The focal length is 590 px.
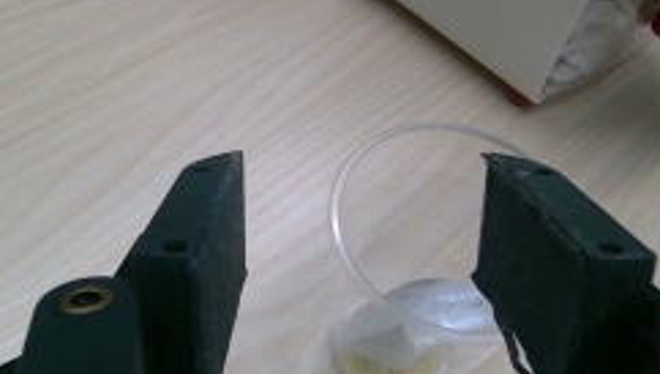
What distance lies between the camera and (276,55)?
0.337m

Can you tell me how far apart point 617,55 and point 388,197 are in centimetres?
18.0

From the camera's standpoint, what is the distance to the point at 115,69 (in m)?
0.319

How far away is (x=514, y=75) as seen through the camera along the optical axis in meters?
0.306

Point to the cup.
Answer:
(410, 296)

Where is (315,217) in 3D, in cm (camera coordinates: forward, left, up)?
(27.2, 0.7, -1.4)

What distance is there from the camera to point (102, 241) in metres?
0.254

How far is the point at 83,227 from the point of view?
0.258m

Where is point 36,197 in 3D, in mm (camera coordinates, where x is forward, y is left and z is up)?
(264, 133, -5)

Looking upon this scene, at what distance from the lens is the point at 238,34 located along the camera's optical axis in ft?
1.132

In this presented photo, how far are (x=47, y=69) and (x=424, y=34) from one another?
0.217m

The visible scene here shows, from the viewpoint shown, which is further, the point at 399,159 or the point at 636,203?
the point at 636,203

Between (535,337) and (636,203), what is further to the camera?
(636,203)

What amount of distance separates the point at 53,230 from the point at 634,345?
0.239 metres

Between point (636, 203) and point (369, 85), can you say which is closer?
point (636, 203)

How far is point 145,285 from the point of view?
75 mm

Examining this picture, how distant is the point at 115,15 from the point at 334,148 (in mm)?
162

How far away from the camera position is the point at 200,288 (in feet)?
0.249
